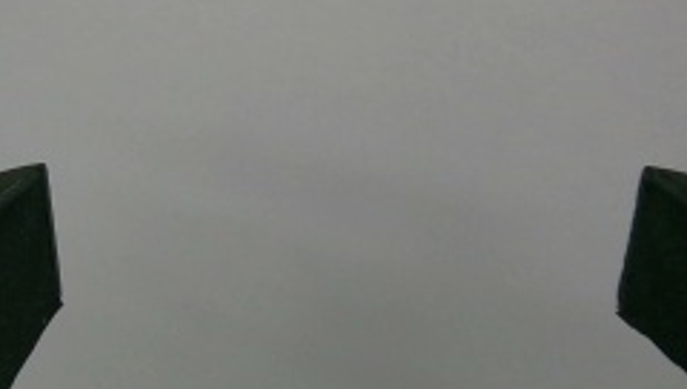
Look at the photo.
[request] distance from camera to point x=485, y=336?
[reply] 0.170 m
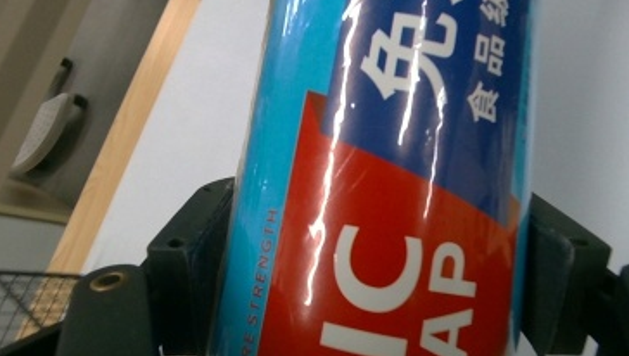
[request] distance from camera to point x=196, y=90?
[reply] 0.366 m
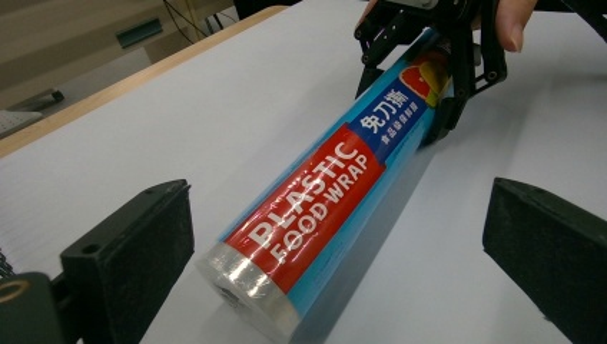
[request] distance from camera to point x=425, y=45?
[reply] 0.250 m
